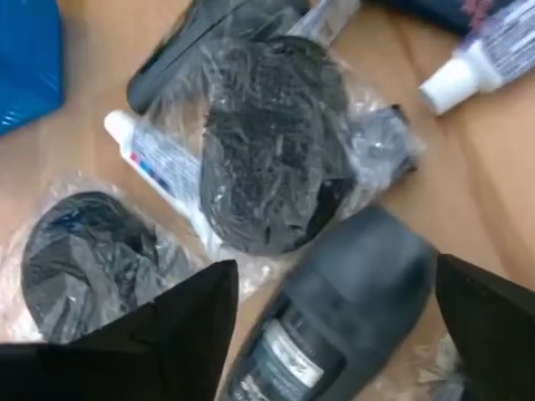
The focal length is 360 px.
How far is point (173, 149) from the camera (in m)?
0.19
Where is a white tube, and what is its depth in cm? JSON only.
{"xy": [532, 28], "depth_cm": 14.3}
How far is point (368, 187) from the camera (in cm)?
14.3
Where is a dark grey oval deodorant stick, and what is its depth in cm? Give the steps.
Pixel: (340, 315)
Edges: (280, 287), (383, 366)
Span in the image = √((383 − 280)² + (366 − 287)²) = 130 px
Actual span ≈ 4.7 cm
Distance from the camera = focal length × actual span / span in the image = 360 × 4.7 / 130 = 13.0 cm
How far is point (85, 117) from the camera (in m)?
0.24
